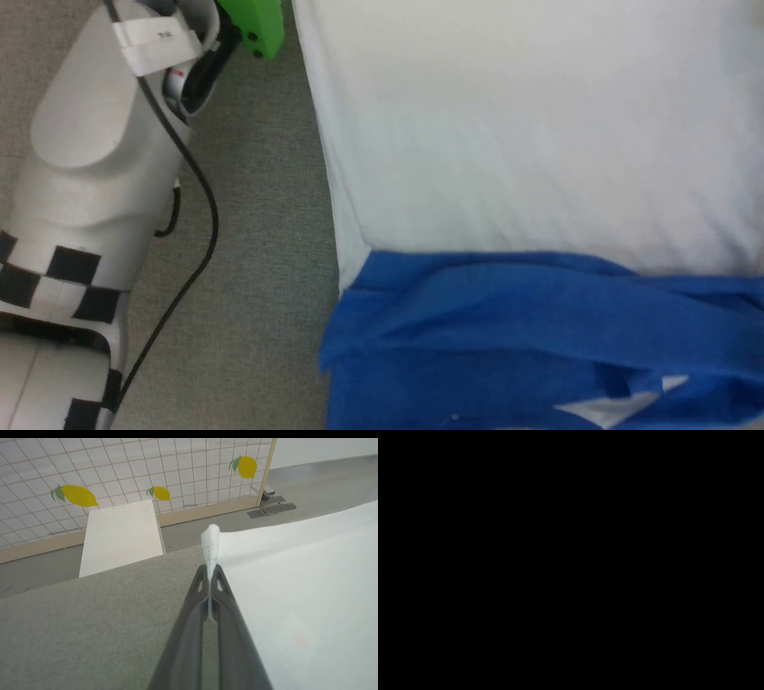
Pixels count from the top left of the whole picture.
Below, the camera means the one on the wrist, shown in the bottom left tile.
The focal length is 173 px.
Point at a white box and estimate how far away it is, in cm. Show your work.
Location: (120, 534)
Endpoints: (84, 544), (159, 523)
Size in pixels = √((159 - 84)² + (544 - 523)²) = 78 px
Physical size ≈ 23.1 cm
Depth = focal length × physical size / size in pixels = 173 × 23.1 / 78 = 51.2 cm
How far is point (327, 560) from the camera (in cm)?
19.3
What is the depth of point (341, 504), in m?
0.835
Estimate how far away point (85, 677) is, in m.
0.125
